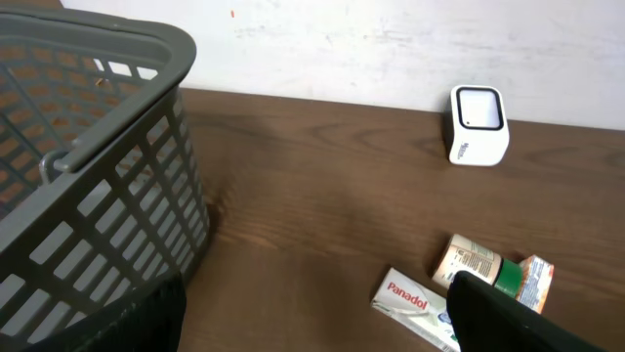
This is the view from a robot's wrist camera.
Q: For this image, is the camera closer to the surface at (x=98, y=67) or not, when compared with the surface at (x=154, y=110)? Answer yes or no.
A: No
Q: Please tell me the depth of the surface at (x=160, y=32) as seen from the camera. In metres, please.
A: 0.270
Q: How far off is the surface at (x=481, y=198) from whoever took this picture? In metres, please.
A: 0.495
